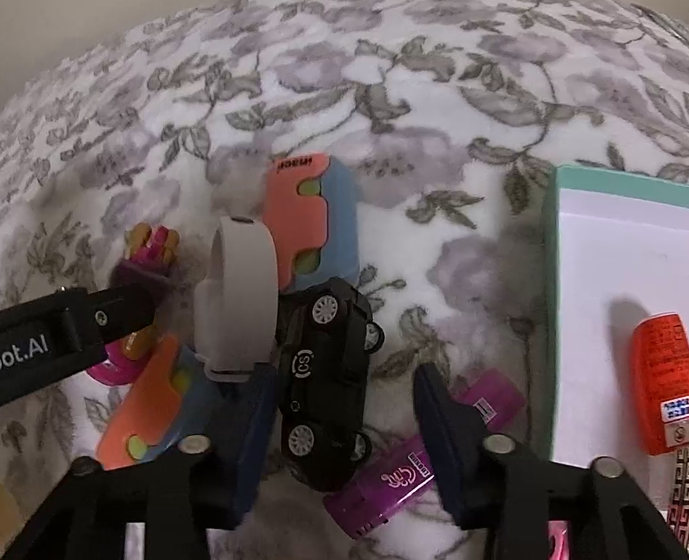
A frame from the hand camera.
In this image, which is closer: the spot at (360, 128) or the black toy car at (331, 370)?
It's the black toy car at (331, 370).
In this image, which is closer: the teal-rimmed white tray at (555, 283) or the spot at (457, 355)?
It's the teal-rimmed white tray at (555, 283).
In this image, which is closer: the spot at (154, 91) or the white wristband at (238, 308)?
It's the white wristband at (238, 308).
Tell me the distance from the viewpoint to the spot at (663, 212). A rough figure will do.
Approximately 13 centimeters.
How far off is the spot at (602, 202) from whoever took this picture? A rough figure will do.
That's 14 centimeters.
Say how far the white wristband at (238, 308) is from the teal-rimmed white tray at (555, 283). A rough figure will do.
Best guess: 11 centimeters.
